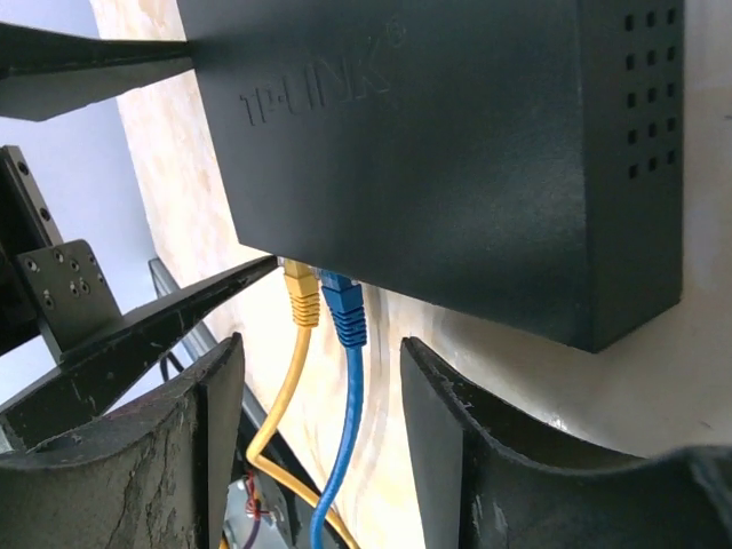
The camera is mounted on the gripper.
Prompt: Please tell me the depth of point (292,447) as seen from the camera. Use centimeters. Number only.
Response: 33.8

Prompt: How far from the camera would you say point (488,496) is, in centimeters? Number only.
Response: 6.8

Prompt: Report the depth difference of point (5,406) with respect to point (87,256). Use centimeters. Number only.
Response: -7.7

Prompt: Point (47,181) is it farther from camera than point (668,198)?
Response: yes

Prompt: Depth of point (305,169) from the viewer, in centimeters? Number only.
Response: 13.4

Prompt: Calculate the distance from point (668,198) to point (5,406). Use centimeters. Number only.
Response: 16.2

